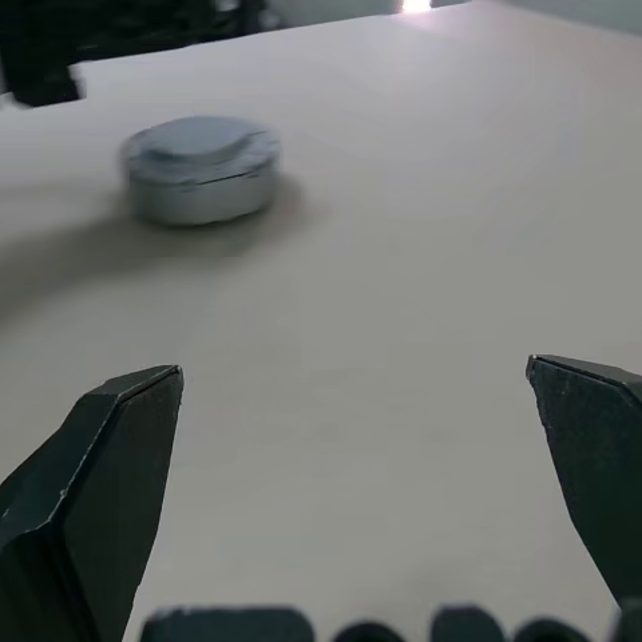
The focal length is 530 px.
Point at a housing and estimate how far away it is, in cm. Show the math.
Location: (202, 195)
Opposite edges: (125, 179), (279, 160)
Size in pixels = sqrt((279 - 125)^2 + (179 - 160)^2) = 155 px
Actual size ≈ 9.8 cm
Depth = focal length * actual size / size in pixels = 530 * 9.8 / 155 = 33.5 cm
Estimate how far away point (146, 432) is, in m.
0.083
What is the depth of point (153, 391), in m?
0.087
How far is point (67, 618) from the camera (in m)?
0.063
